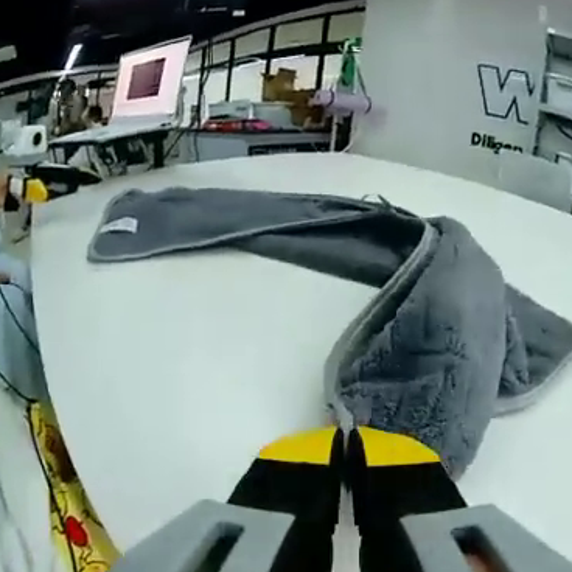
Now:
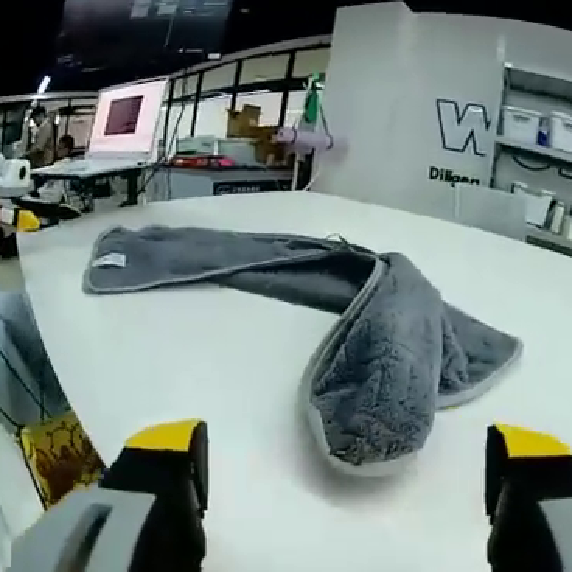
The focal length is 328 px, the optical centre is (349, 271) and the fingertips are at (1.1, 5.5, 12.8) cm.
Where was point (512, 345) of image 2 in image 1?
[571, 335]
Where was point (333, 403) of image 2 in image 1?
[369, 397]
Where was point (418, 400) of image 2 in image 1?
[477, 401]
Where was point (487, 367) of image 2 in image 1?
[546, 362]
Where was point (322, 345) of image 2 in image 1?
[354, 324]
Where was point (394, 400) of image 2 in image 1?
[448, 400]
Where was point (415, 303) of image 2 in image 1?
[476, 280]
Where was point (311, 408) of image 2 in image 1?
[338, 398]
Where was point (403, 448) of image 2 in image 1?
[453, 460]
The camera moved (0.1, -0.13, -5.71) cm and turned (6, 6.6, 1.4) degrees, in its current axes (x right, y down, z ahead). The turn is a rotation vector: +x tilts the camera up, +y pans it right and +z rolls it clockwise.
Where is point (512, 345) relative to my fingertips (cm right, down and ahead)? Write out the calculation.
Same point in image 1: (571, 335)
Lens distortion: too large to triangulate
Depth: about 32.3 cm
Right of the camera: about 17.9 cm
Down from the camera: about 8.1 cm
Offset = (right, down, depth) - fingertips = (17.9, 8.1, 32.3) - (1.1, 5.5, 12.8) = (16.8, 2.6, 19.5) cm
Between the fingers? no
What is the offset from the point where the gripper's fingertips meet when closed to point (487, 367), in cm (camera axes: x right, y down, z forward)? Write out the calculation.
Same point in image 1: (546, 362)
Lens distortion: too large to triangulate
Depth: about 28.2 cm
Right of the camera: about 13.1 cm
Down from the camera: about 9.1 cm
Offset = (right, down, depth) - fingertips = (13.1, 9.1, 28.2) - (1.1, 5.5, 12.8) = (12.0, 3.6, 15.4) cm
Between the fingers? no
